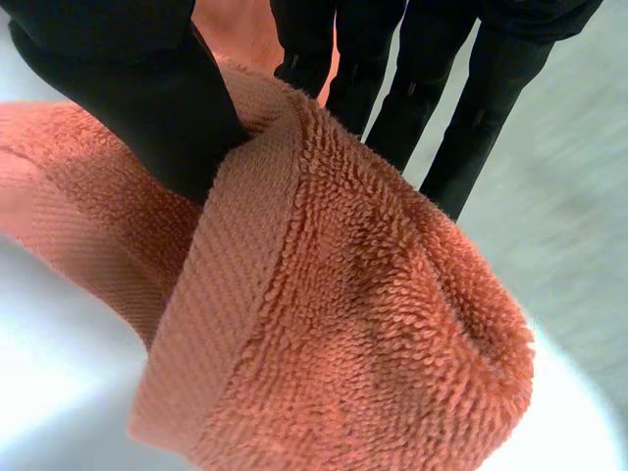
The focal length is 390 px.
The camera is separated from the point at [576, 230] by 51.5 centimeters.
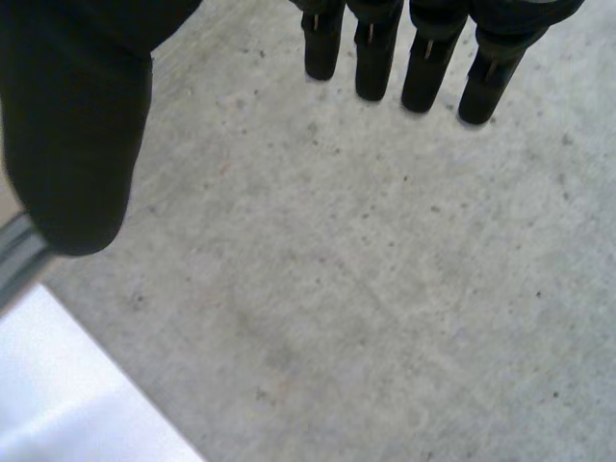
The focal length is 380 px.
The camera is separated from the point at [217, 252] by 50.5 centimeters.
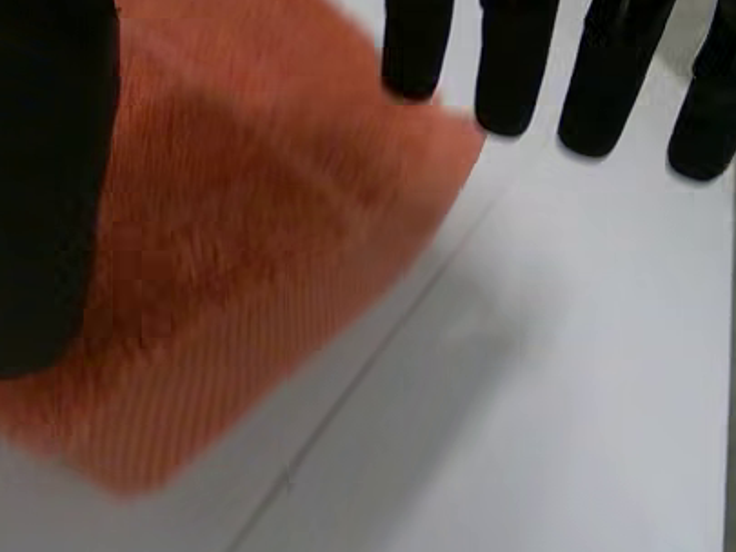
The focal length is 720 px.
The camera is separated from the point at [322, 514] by 14.2 centimeters.
